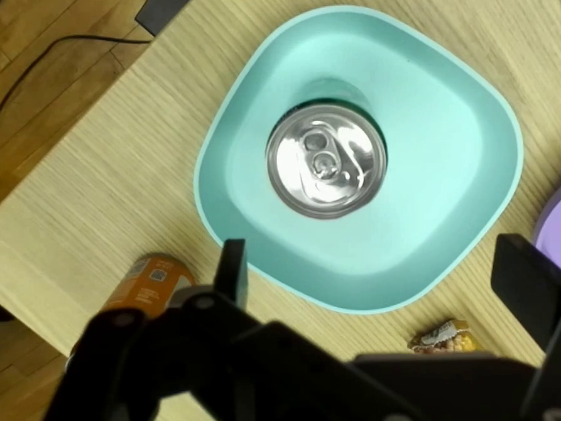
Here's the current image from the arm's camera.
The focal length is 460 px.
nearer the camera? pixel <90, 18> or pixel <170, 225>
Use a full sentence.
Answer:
Out of pixel <90, 18> and pixel <170, 225>, closest to the camera is pixel <170, 225>.
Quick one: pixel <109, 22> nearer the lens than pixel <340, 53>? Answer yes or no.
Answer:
No.
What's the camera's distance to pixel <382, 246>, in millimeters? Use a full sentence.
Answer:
Relative to the camera, pixel <382, 246> sits at a depth of 344 mm.
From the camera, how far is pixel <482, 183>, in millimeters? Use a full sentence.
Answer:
Pixel <482, 183> lies at roughly 315 mm from the camera.
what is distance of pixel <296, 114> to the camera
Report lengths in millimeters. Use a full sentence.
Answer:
From where the picture was taken, pixel <296, 114> is about 196 mm away.
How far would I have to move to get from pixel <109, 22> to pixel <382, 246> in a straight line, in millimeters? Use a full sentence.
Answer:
The vector from pixel <109, 22> to pixel <382, 246> has a length of 903 mm.
